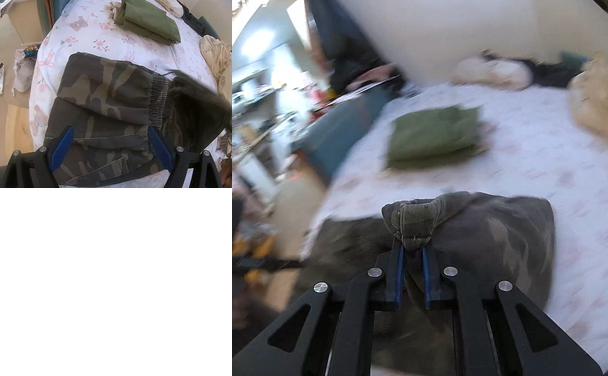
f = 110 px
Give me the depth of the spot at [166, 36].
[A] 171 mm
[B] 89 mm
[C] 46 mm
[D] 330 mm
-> D
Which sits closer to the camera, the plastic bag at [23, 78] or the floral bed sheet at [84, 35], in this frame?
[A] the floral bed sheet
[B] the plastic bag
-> A
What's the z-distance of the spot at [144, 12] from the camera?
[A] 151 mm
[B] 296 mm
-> B
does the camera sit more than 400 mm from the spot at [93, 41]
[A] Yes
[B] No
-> B
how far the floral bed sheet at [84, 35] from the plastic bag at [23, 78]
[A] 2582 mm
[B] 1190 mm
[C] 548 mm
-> C
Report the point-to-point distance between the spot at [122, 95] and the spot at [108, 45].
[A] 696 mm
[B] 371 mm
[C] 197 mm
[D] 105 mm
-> C
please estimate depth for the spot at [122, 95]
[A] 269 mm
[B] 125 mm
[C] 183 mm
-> C
